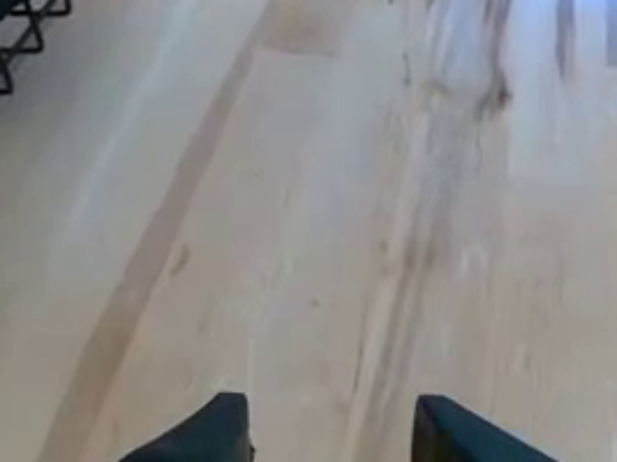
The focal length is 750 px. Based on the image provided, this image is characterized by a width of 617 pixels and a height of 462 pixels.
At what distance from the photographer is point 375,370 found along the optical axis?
281 mm

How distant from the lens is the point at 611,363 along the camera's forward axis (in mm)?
287

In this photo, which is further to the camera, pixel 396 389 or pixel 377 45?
pixel 377 45

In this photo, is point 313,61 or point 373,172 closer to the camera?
point 373,172

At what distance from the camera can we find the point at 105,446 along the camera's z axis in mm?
255

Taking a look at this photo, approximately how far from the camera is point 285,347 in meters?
0.285

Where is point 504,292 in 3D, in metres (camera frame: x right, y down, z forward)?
(0.078, 0.025, 0.307)

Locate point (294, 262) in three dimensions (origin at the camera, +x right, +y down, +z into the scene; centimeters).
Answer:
(-0.6, 1.4, 31.3)

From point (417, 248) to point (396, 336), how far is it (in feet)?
0.148

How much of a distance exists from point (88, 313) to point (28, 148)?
104 mm

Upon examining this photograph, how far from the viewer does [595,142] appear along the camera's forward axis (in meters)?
0.366

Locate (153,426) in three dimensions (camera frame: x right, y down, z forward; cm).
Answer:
(-5.6, 7.1, 26.1)

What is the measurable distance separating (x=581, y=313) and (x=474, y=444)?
23.3 centimetres

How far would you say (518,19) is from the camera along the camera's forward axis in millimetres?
428

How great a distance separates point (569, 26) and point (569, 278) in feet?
0.573

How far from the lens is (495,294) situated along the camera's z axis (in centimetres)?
30.6

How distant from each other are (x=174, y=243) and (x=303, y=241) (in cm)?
5.5

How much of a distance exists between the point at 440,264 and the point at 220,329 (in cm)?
9.5

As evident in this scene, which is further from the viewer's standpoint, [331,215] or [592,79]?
[592,79]

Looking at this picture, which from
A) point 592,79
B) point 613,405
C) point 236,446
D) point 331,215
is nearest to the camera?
point 236,446

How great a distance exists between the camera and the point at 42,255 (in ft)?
1.020

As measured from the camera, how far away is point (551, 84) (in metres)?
0.393

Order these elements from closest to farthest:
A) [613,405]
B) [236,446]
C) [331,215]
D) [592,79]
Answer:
1. [236,446]
2. [613,405]
3. [331,215]
4. [592,79]
